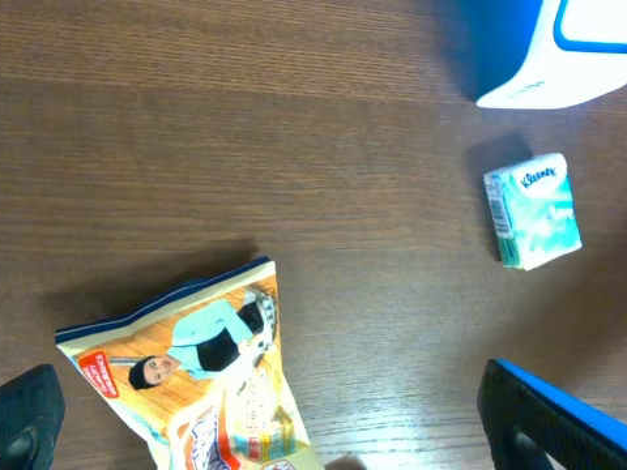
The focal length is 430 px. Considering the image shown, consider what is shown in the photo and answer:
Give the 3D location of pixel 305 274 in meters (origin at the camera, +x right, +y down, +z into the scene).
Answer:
(-0.007, 0.028, 0.302)

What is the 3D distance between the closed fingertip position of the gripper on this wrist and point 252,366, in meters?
0.178

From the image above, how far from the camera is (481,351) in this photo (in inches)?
13.97

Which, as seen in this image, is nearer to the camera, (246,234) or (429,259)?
(246,234)

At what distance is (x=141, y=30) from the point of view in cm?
25.2

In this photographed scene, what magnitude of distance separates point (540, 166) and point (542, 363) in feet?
0.562

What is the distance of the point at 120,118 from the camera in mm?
254

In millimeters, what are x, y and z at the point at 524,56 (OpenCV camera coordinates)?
(127, -108, 268)

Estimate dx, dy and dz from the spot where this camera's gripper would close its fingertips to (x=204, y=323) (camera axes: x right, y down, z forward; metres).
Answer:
(-0.055, 0.019, 0.153)

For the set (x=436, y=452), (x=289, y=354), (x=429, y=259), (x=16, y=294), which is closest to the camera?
(x=16, y=294)

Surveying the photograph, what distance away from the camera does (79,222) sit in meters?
0.253

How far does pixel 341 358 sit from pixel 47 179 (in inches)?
9.22

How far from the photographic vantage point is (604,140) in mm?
367

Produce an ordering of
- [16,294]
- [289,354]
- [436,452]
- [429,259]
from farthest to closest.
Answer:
[436,452]
[429,259]
[289,354]
[16,294]

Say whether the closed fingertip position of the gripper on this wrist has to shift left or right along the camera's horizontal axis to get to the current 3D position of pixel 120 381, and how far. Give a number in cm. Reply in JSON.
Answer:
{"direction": "left", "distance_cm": 9.9}

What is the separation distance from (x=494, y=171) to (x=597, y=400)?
23.8cm

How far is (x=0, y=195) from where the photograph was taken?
0.781ft

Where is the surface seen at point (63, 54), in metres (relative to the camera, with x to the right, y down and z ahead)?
(-0.150, -0.109, 0.241)

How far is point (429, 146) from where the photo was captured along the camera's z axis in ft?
1.050

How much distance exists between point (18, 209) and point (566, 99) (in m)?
0.372

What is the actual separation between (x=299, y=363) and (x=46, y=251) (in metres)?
0.187

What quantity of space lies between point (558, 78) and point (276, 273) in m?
0.221

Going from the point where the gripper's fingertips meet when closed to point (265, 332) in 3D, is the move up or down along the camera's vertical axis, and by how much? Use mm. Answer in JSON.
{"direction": "down", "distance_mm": 27}

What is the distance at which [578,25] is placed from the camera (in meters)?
0.260

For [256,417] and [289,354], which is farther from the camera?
[289,354]

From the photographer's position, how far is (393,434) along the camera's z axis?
33.9 centimetres
